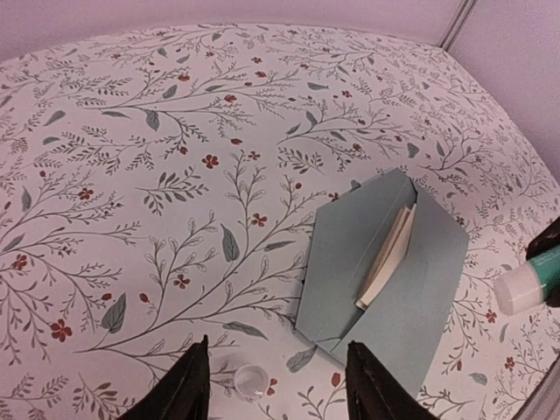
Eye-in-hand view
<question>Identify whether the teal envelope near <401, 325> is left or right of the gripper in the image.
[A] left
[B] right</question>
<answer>B</answer>
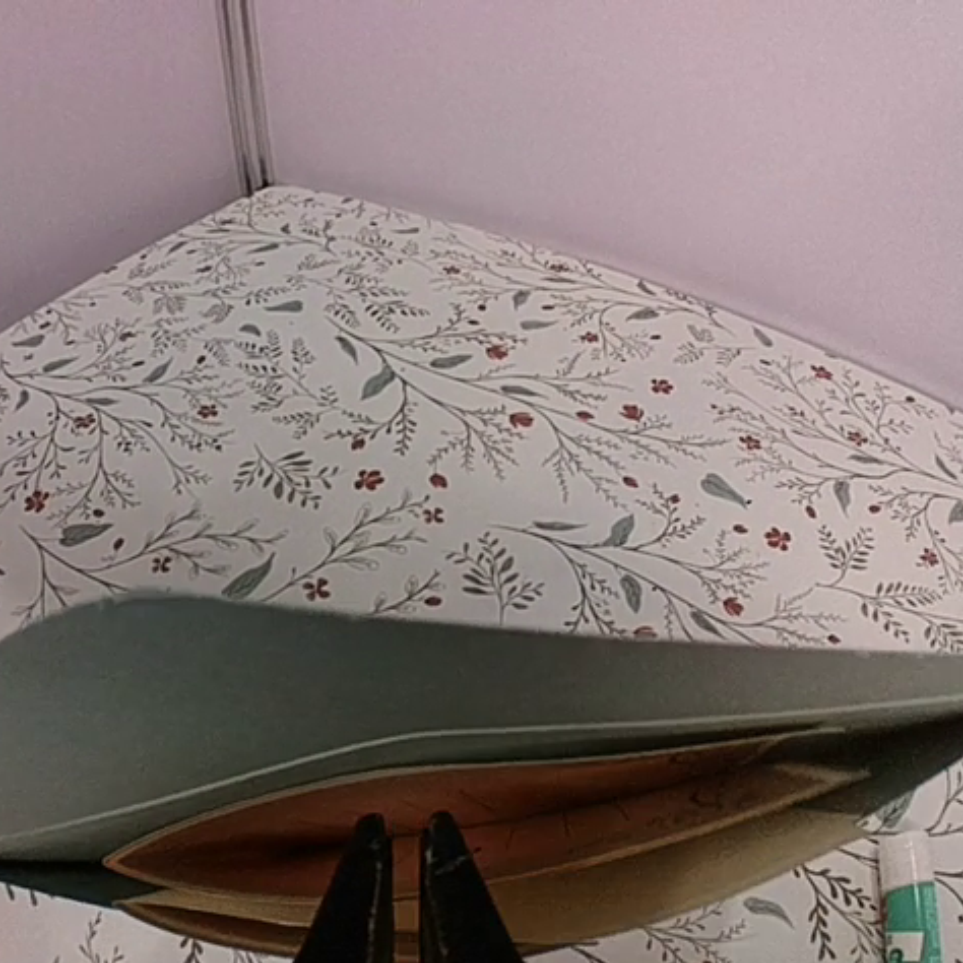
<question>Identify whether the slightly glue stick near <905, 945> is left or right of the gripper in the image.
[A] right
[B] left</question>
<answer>A</answer>
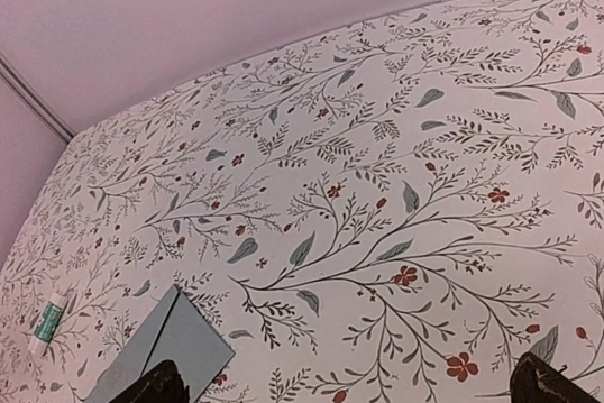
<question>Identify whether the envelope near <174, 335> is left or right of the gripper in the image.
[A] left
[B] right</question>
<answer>A</answer>
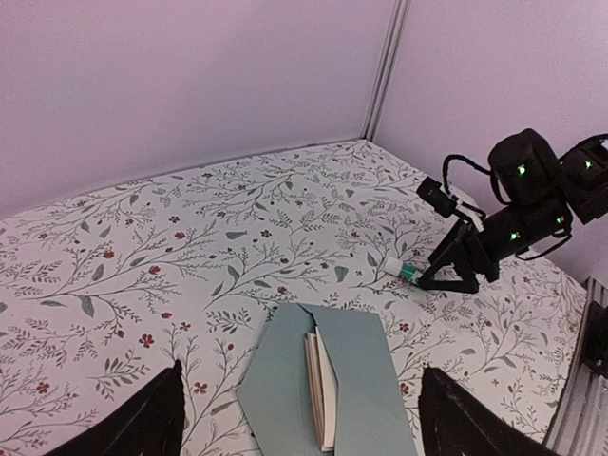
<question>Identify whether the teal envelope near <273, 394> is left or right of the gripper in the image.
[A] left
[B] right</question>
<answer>A</answer>
